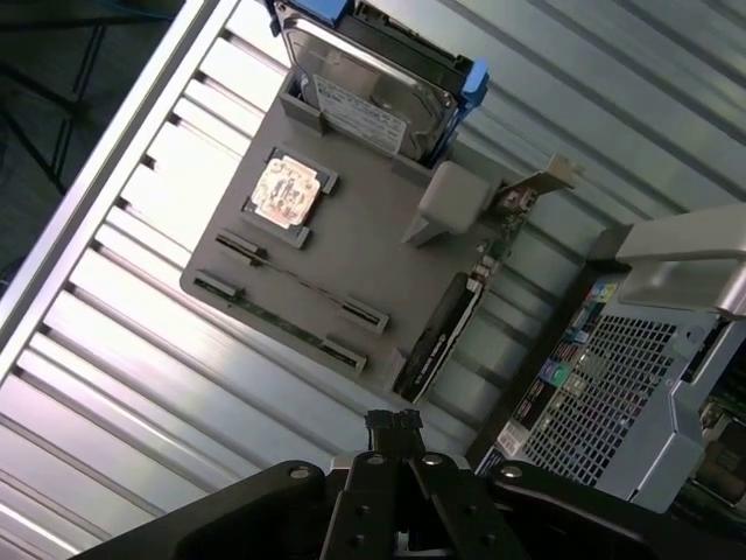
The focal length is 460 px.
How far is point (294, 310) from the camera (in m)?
0.360
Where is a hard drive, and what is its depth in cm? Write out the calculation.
Pixel: (385, 86)
Edges: (274, 27), (459, 121)
Apparent span = sqrt((459 - 274)**2 + (121 - 27)**2) = 208 px
Physical span ~ 10.9 cm
Depth = focal length * physical span / apparent span = 460 * 10.9 / 208 = 24.1 cm
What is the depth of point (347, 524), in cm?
8.3
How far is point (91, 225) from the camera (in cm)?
36.6
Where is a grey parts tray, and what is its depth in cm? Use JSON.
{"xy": [330, 285], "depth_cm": 36.0}
